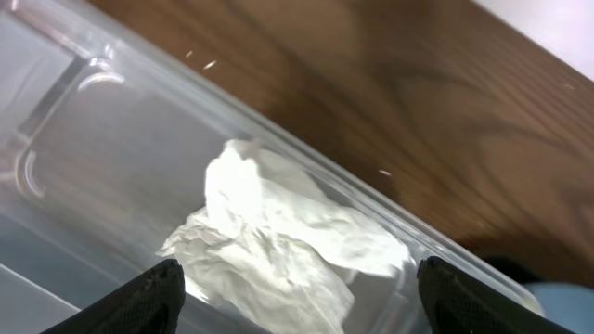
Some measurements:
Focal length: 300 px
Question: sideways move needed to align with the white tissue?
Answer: left: 3 centimetres

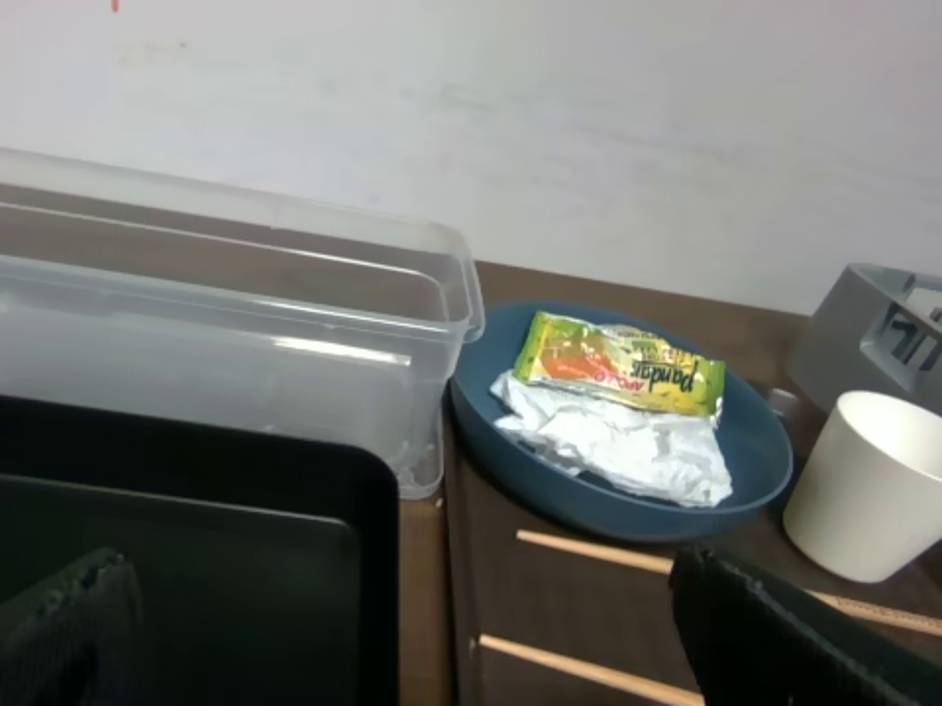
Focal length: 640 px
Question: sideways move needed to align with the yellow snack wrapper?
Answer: right: 14 centimetres

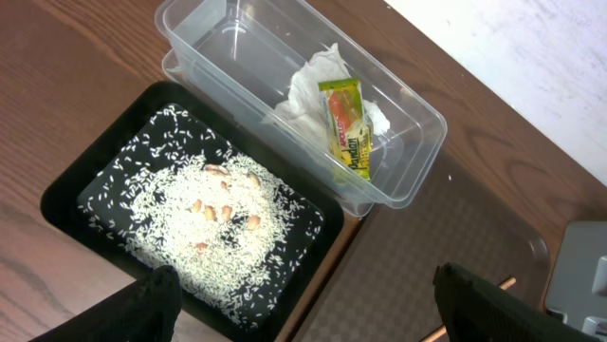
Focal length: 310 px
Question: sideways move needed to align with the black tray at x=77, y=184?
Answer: left: 25 centimetres

